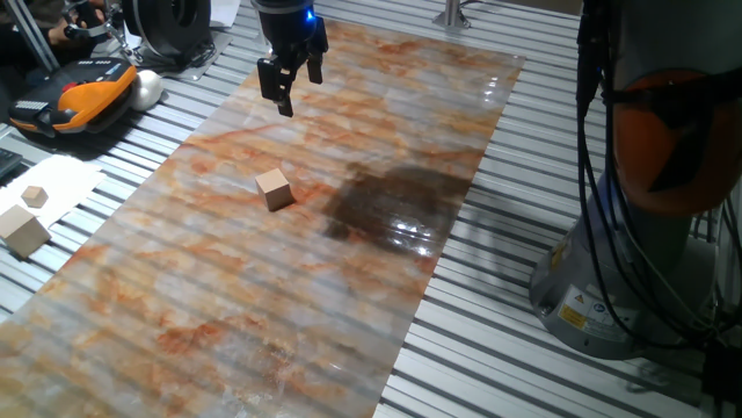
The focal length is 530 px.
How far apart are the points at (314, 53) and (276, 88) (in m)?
0.10
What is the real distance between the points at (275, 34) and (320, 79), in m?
0.14
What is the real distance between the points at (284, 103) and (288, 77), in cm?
4.1
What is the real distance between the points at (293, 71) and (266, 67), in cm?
4.7
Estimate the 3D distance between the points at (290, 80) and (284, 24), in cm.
8.2
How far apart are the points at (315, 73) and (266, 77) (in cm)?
12.9
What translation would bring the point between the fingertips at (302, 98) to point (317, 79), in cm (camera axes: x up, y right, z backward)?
3.4, 2.2, -1.9
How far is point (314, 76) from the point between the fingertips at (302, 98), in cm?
4.6
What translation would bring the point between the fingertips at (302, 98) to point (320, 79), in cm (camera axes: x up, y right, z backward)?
3.3, 2.8, -1.6
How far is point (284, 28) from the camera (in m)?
0.71
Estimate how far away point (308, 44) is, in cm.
76.9
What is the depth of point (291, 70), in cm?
75.6
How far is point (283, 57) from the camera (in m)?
0.74
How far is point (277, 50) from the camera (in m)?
0.73
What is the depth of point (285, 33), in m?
0.71
